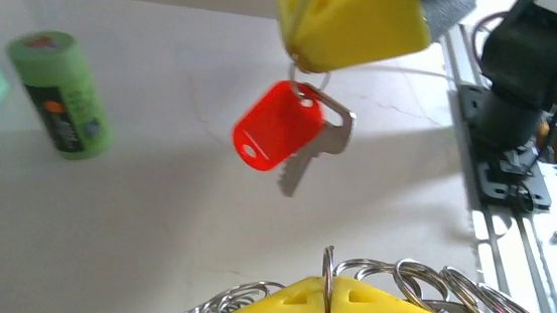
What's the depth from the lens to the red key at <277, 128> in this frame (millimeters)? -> About 128 mm from the camera.
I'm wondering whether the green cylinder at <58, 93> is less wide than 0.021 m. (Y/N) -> N
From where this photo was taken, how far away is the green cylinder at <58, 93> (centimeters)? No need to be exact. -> The green cylinder at <58, 93> sits about 32 cm away.
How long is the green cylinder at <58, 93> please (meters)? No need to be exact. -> Probably 0.12 m.
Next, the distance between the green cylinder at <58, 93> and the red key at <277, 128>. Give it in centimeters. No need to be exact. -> Roughly 28 cm in a straight line.
